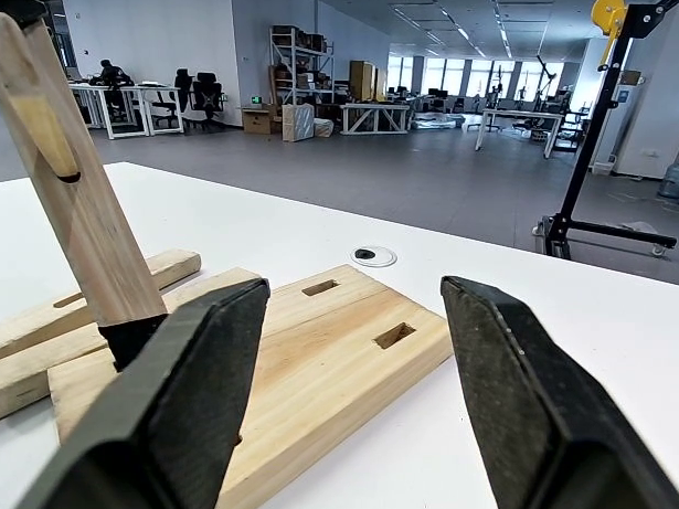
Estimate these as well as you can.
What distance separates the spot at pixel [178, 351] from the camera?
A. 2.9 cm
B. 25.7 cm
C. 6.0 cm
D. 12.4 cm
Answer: C
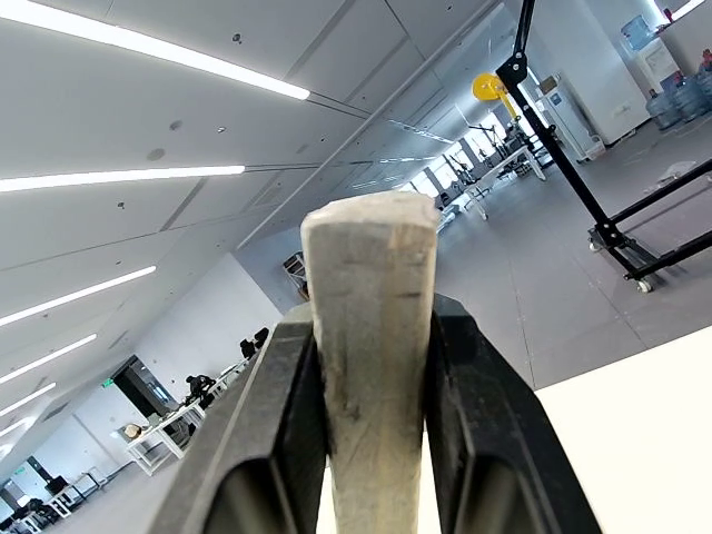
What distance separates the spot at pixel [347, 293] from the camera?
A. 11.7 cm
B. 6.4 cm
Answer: B
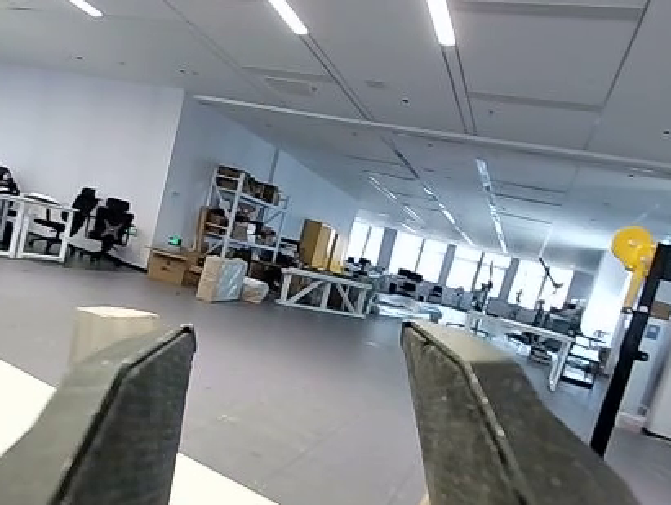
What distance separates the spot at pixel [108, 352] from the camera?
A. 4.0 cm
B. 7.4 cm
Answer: B
